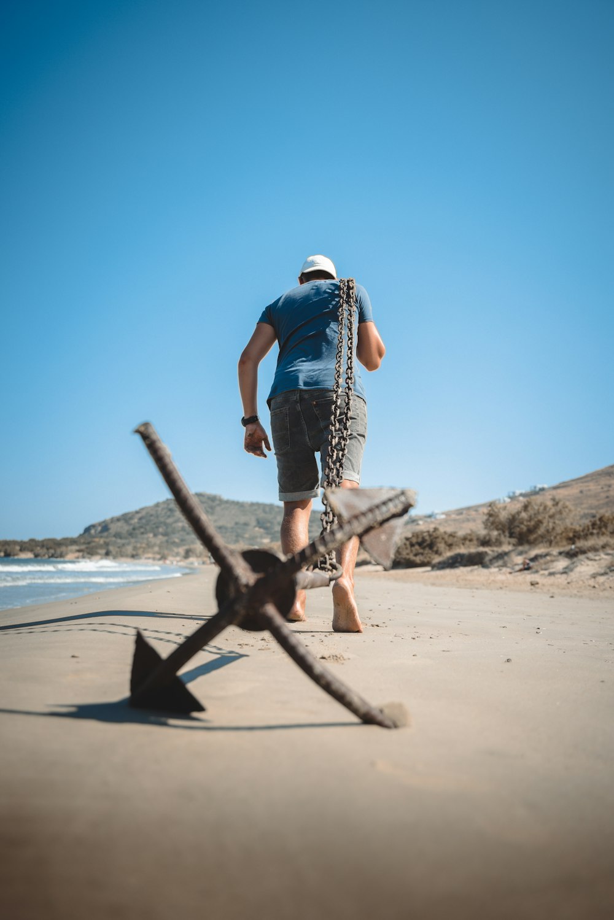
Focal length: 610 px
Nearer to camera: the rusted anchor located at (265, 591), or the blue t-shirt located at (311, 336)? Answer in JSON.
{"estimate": "rusted anchor"}

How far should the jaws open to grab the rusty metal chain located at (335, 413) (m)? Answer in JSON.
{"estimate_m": 0.06}

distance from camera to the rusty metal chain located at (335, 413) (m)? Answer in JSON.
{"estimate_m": 2.29}

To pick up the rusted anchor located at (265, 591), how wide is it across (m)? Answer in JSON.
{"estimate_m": 0.74}

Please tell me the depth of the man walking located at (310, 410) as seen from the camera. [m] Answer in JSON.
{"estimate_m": 2.58}

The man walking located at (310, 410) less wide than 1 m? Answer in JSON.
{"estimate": true}

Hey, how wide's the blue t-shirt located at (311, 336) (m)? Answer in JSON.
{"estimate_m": 0.50}

